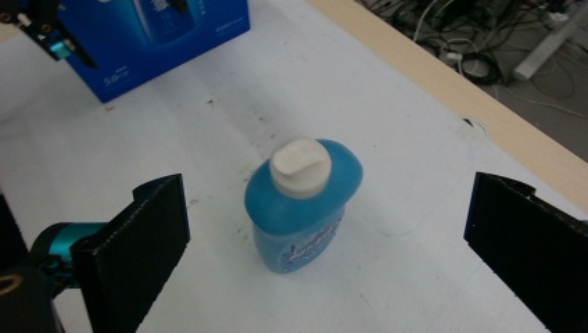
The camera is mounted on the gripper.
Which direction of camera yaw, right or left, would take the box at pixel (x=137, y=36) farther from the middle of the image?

Right.

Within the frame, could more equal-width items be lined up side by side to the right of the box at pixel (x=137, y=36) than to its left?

Yes.

